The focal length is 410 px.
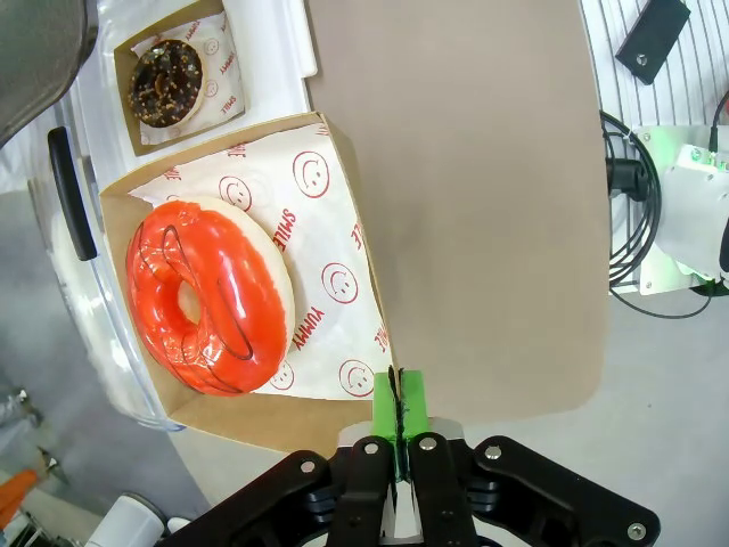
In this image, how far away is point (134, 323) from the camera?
0.579 feet

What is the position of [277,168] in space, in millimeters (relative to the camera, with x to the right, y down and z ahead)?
(-34, -43, 155)

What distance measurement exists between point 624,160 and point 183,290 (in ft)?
1.695

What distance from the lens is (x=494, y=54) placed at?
32.4 centimetres

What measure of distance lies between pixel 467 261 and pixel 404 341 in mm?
111

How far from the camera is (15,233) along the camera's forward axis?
5.583 feet

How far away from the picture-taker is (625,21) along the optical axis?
1.275ft

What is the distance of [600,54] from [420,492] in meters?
0.554

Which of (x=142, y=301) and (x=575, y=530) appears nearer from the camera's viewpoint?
(x=575, y=530)

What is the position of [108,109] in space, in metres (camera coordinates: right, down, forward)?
(-0.297, -0.197, 0.390)

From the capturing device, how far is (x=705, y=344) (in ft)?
3.657

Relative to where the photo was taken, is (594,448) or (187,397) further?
(594,448)

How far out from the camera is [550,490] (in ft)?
0.274

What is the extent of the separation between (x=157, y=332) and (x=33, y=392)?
3.175 metres

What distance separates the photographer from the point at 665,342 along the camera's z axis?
1139 mm

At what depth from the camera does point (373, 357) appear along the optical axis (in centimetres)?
17.3

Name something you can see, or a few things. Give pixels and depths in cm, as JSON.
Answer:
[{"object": "red-glazed donut", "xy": [211, 296], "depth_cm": 14.8}, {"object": "cardboard tray", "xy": [343, 194], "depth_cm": 15.1}, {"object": "chocolate donut", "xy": [166, 83], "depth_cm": 34.5}]
